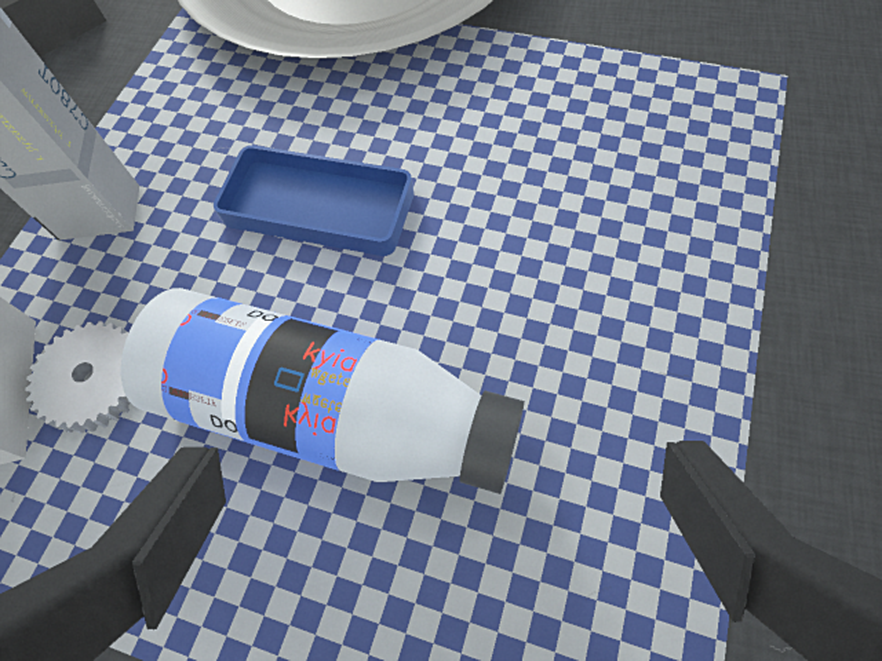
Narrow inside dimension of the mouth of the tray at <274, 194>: 3.4 centimeters
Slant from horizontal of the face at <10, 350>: 90°
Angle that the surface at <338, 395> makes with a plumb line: 76°
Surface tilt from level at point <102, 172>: 90°
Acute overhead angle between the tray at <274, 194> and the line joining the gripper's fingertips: 15°
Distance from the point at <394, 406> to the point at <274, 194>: 13.6 centimeters
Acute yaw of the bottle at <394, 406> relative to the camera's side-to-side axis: 17°
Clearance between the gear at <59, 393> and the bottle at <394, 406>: 1.6 centimeters
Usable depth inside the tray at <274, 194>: 0.9 centimeters
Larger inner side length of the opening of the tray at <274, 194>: 7.6 centimeters
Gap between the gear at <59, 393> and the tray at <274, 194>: 6.0 centimeters
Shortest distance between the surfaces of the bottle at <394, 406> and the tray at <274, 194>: 4.5 centimeters
